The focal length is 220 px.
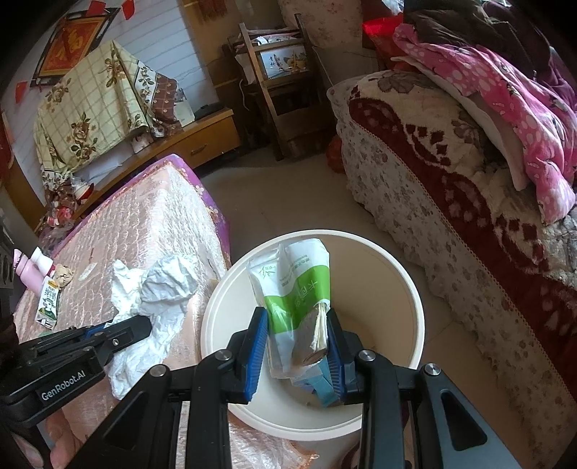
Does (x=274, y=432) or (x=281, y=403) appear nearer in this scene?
(x=274, y=432)

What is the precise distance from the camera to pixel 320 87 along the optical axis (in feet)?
3.337

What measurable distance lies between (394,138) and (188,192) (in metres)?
0.506

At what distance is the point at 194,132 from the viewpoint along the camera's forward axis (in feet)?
3.544

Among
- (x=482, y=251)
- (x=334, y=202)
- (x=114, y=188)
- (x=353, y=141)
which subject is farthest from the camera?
(x=114, y=188)

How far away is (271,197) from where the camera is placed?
1.050 meters

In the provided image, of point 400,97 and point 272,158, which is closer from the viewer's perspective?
point 400,97

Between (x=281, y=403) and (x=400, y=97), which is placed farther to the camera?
(x=400, y=97)

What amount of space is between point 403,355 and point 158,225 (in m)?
0.386

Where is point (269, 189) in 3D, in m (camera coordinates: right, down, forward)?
(-0.117, -0.329, 1.098)

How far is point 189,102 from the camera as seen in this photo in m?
1.165

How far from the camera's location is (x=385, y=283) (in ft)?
0.881

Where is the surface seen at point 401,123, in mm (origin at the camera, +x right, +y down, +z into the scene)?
(221, -265, 352)

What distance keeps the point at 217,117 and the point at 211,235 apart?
0.960 m

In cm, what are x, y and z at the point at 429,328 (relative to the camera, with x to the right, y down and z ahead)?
(36.8, 19.8, 48.7)

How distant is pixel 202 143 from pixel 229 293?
3.978 feet

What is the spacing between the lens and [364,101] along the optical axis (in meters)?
0.398

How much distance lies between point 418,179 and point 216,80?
1.520 metres

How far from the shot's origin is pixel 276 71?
2.982 feet

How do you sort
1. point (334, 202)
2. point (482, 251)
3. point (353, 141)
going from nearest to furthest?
point (482, 251) < point (353, 141) < point (334, 202)

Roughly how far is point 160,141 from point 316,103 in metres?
1.021

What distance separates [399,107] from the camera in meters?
0.339

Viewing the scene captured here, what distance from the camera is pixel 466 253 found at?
322 millimetres
